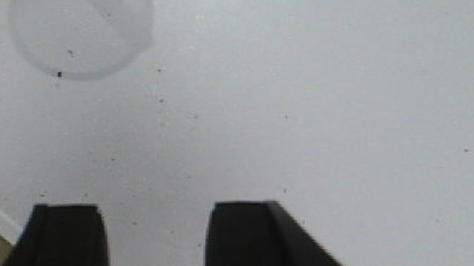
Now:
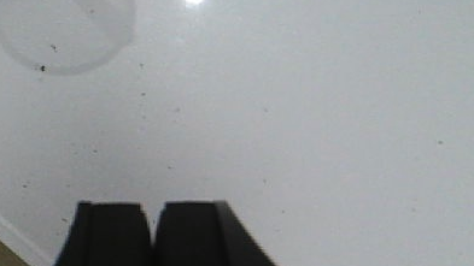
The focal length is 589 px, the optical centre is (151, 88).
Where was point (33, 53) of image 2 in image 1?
[49, 58]
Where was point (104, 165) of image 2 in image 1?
[122, 173]
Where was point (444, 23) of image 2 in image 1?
[473, 25]
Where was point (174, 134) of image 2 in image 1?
[193, 141]
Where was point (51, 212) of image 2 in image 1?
hidden
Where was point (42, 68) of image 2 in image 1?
[59, 73]
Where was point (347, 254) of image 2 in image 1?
out of view
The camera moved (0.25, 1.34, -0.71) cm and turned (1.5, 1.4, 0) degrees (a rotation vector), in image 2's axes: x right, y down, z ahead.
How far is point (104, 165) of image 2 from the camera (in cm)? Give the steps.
In image 1: (122, 173)
Lens distortion: small
Corrected for the turn = (122, 173) rotated by (-1.5, -1.4, 0) degrees = (107, 189)
Shift in y = 189 - 165 = 24 px
Pixels from centre = 189 - 88 = 101 px
Depth = (focal length * move down - pixels from centre * move ahead) / shift = (589 * 1.34 - 101 * (-0.71)) / 24 = (789.26 - (-71.71)) / 24 = 860.97 / 24 = 35.9 cm
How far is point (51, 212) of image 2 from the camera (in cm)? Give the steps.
In image 1: hidden, so can't triangulate
Depth by eye ≈ 33.7 cm
